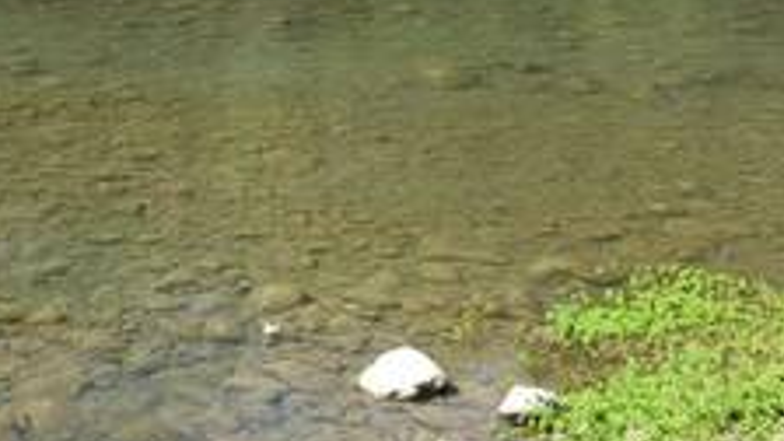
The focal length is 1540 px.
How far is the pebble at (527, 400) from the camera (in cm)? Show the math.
Edges: (498, 404), (557, 403)
Real size ≈ 31.4 cm
Size in the image = √((557 - 498)² + (404 - 403)²) = 59 px
Depth = focal length · real size / size in the image = 1540 · 31.4 / 59 = 819.6 cm
